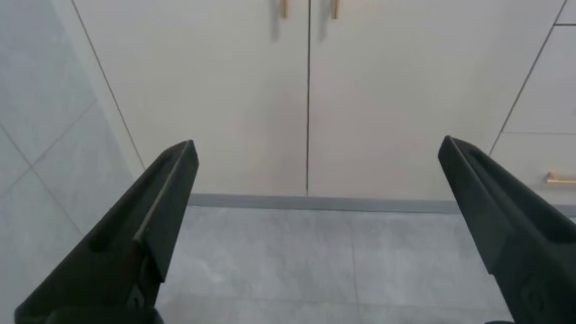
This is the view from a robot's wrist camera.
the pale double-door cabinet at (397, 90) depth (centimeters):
64
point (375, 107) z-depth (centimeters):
67
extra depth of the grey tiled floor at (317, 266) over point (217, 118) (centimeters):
15
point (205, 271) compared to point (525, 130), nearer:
point (525, 130)
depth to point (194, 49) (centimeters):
60
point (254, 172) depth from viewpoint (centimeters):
82
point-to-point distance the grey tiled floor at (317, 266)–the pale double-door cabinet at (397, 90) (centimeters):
49
